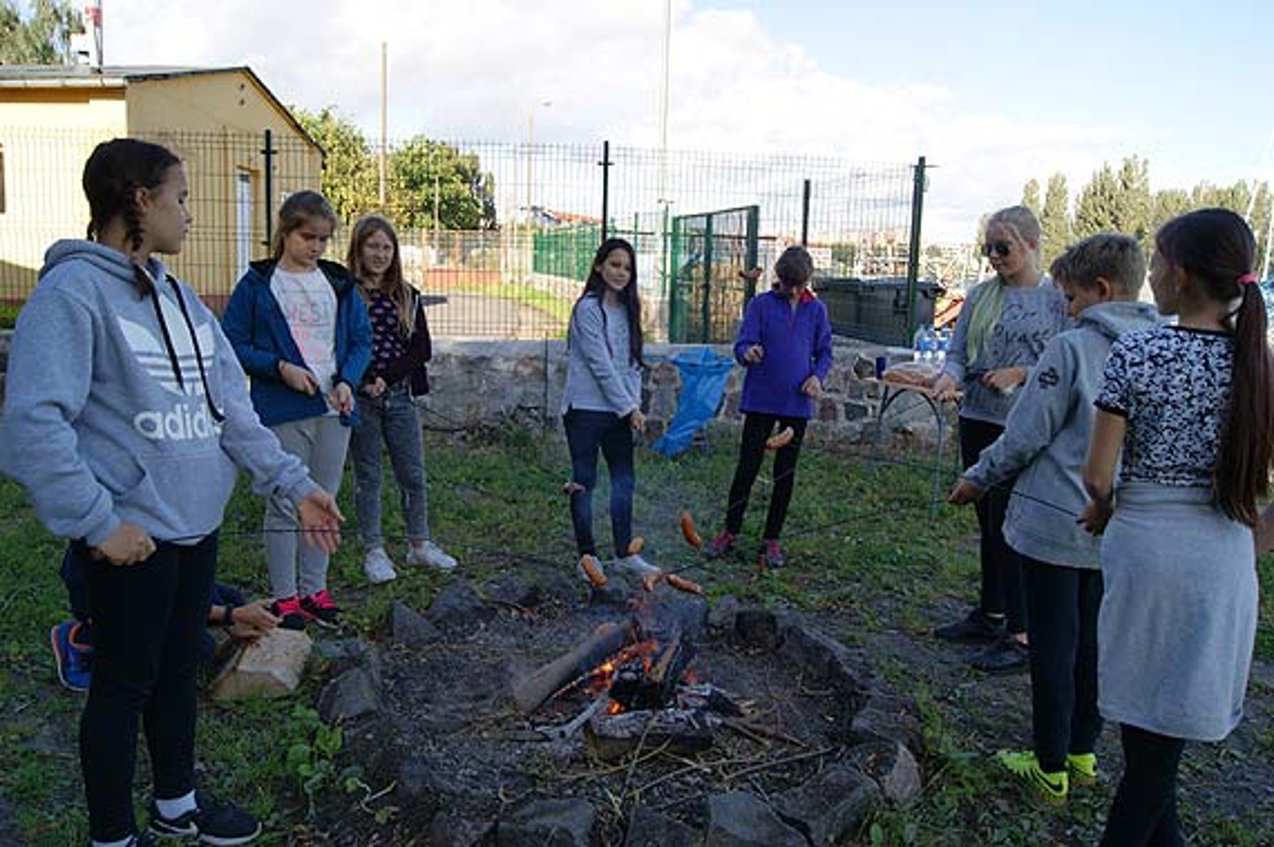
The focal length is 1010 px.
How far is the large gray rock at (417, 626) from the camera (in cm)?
429.7
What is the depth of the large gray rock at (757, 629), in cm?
439.5
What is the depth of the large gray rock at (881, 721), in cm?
339.3
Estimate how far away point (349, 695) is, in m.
3.488
